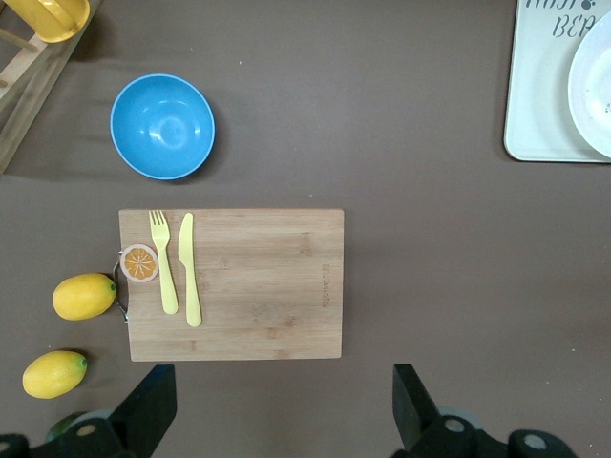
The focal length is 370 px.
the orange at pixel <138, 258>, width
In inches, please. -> around 2.2 inches
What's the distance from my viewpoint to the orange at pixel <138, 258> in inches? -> around 21.5 inches
